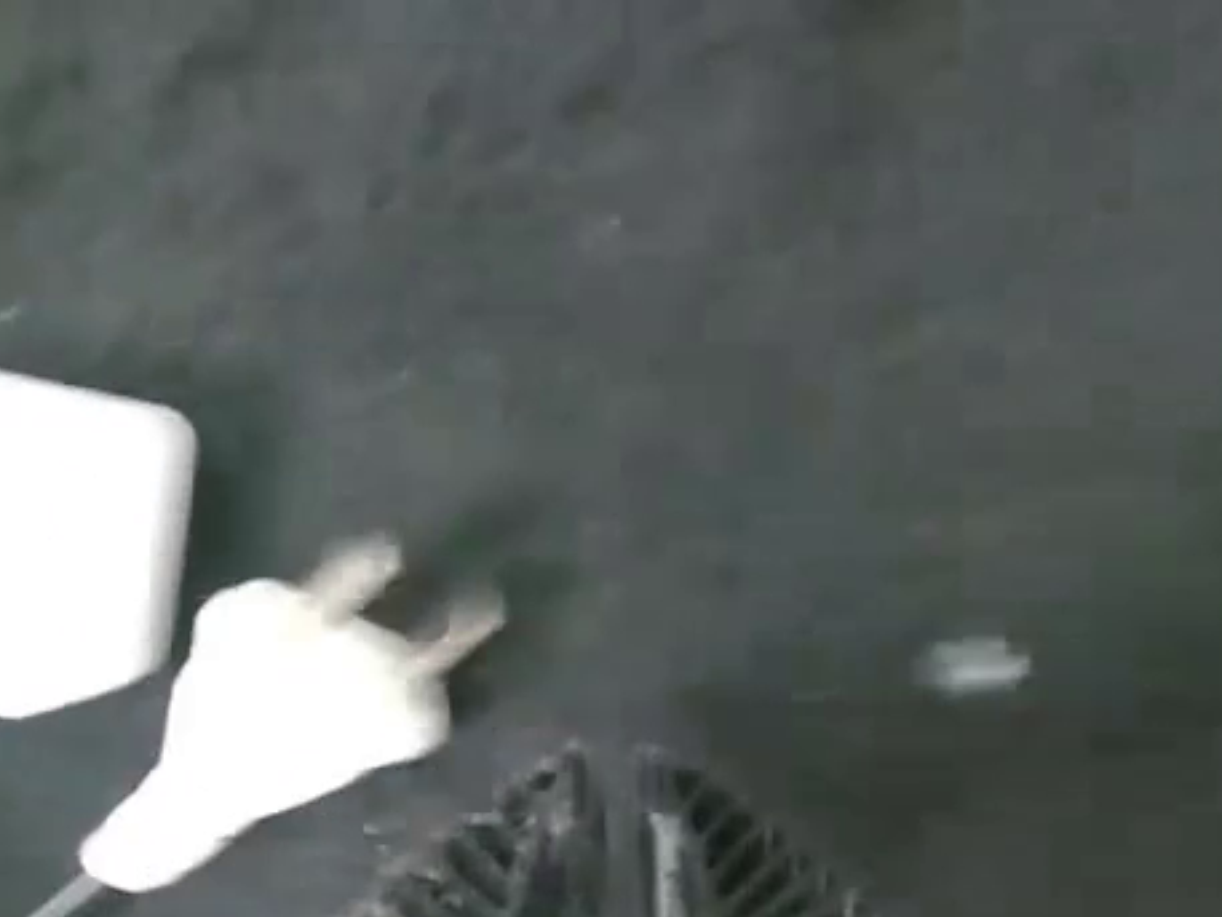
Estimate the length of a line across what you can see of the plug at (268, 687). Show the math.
Physical span ~ 2.5 cm
Edge pixels: (220, 592), (323, 795)
Apparent span = sqrt((323 - 220)**2 + (795 - 592)**2) = 228 px
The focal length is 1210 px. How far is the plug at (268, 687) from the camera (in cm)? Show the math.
Depth = focal length * physical span / apparent span = 1210 * 2.5 / 228 = 13.3 cm
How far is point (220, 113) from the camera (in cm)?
12.3
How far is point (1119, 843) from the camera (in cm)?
13.4
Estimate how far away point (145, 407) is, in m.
0.124
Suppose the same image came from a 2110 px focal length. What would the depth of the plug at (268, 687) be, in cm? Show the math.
Depth = focal length * physical span / apparent span = 2110 * 2.5 / 228 = 23.1 cm
